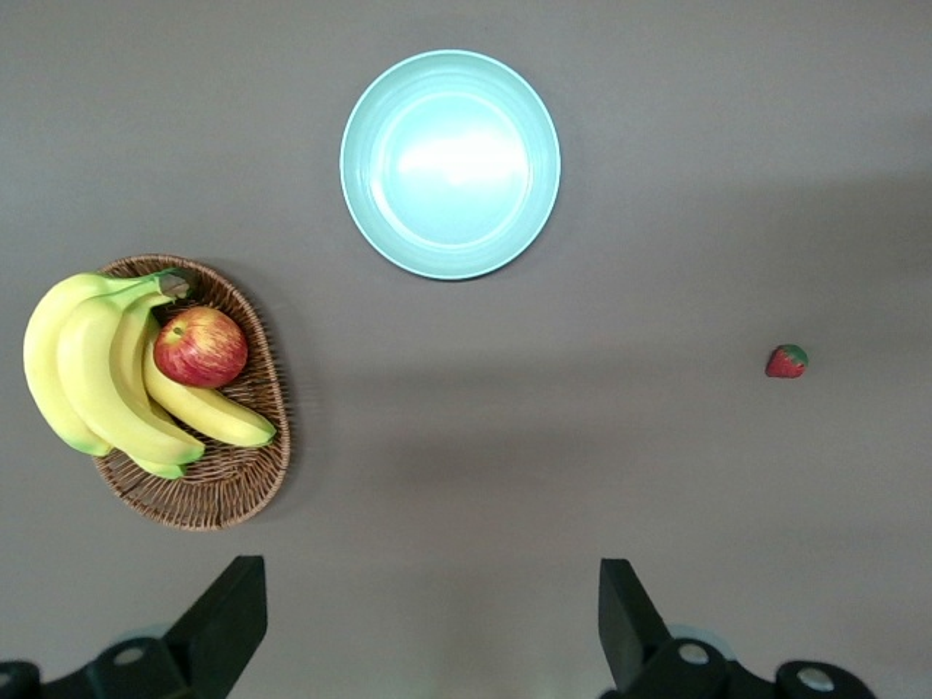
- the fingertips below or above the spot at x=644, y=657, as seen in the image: above
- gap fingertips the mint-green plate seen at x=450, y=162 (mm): 428
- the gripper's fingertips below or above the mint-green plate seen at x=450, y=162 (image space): below
